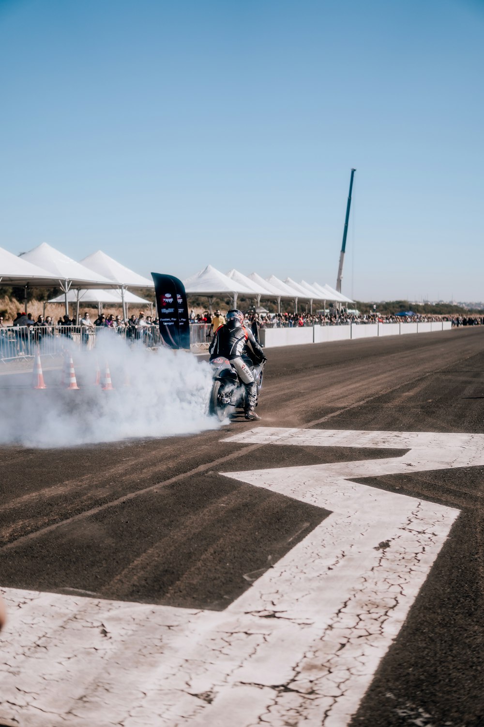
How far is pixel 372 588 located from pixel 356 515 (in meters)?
1.46

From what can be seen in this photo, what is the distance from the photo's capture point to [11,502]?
5.97m

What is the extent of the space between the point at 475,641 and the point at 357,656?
639 millimetres

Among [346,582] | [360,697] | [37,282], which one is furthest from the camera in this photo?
[37,282]

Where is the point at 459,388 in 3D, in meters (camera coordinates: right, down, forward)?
(4.95, 0.58, 15.33)

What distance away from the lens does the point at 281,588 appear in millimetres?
3998

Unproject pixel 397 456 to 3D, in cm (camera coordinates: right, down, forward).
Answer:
(181, 108, 784)

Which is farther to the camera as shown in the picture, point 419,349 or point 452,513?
point 419,349

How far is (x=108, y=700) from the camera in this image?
285 cm

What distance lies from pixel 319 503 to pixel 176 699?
3.15 m

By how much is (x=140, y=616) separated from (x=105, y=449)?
4.97 m

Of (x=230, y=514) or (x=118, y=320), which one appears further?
(x=118, y=320)

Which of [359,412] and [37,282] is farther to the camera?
[37,282]

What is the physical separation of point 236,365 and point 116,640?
7282mm

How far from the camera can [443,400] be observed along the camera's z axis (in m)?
13.3

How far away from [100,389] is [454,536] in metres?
10.8

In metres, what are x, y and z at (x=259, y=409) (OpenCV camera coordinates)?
(0.31, 0.82, 11.97)

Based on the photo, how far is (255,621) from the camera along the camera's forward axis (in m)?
3.55

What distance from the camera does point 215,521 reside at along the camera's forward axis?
5312 mm

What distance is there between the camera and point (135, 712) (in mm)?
2768

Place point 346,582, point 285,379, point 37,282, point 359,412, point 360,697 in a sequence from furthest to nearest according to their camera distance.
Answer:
point 37,282 → point 285,379 → point 359,412 → point 346,582 → point 360,697

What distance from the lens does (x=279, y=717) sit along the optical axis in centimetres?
273

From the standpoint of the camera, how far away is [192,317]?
114 ft
